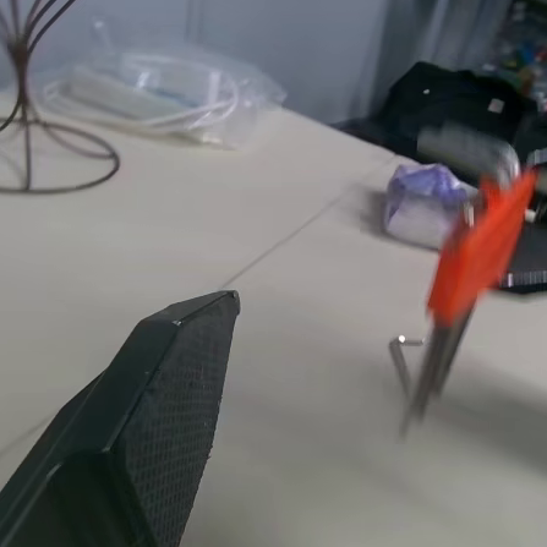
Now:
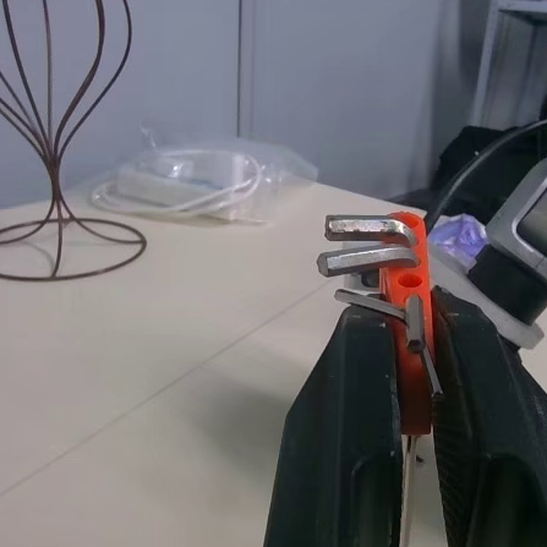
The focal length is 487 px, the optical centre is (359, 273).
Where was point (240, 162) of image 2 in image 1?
[216, 79]
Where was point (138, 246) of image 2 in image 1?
[112, 162]
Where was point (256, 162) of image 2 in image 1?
[232, 81]
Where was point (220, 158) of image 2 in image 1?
[194, 72]
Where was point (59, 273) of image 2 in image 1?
[32, 186]
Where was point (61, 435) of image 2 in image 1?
[90, 363]
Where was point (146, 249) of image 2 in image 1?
[120, 166]
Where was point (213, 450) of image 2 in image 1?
[244, 381]
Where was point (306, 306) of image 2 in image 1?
[298, 242]
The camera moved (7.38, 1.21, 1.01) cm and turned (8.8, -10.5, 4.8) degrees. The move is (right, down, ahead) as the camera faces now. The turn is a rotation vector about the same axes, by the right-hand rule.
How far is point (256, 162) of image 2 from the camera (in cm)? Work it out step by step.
In image 1: (232, 81)
Lens distortion: small
Without the rotation = (232, 81) rotated by (-8.8, 10.5, -4.8) degrees = (316, 174)
Disparity in x = 316 - 256 = 60 px
Pixels from centre = 316 - 359 = -43 px
Depth = (focal length * move right - pixels from centre * move ahead) / disparity = (487 * 7.38 - (-43) * 1.01) / 60 = (3594.06 - (-43.43)) / 60 = 3637.49 / 60 = 60.6 cm
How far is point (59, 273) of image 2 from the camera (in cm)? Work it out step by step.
In image 1: (32, 186)
Lens distortion: too large to triangulate
Estimated depth: about 43.2 cm
